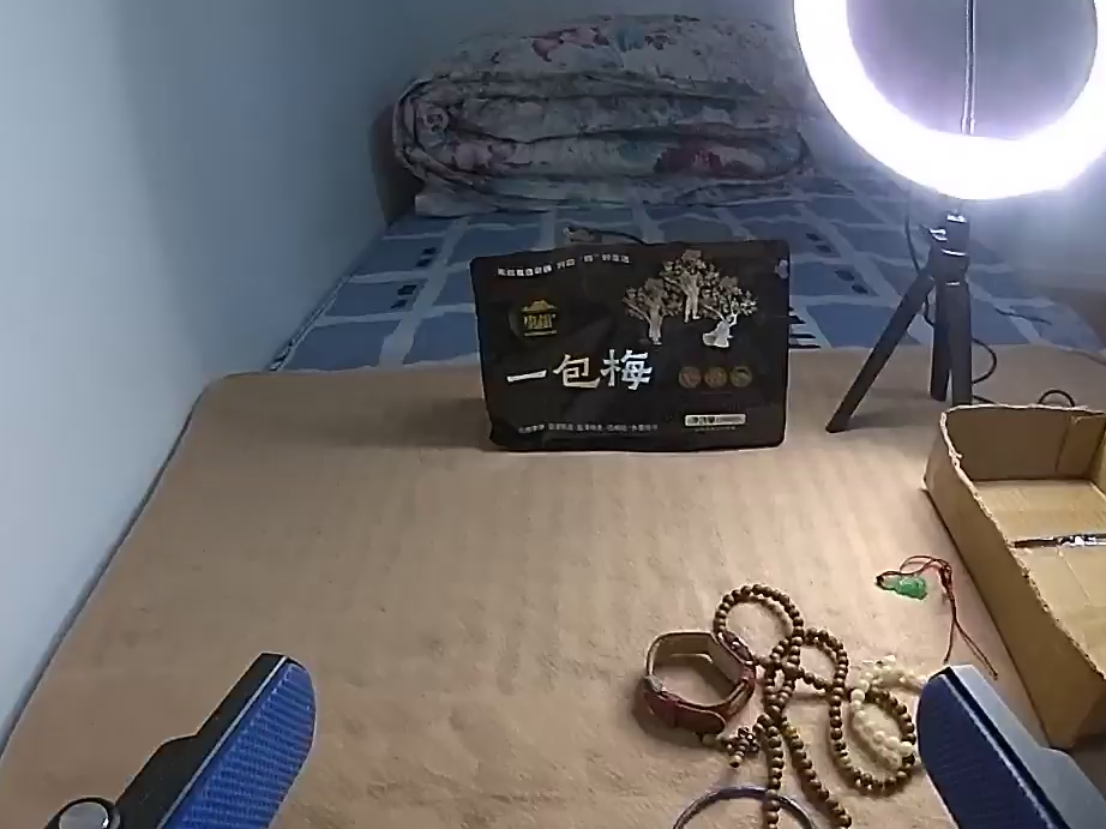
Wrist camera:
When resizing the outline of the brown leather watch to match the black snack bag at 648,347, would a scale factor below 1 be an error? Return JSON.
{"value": "yes"}
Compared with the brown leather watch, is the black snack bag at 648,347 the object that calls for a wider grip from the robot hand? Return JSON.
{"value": "yes"}
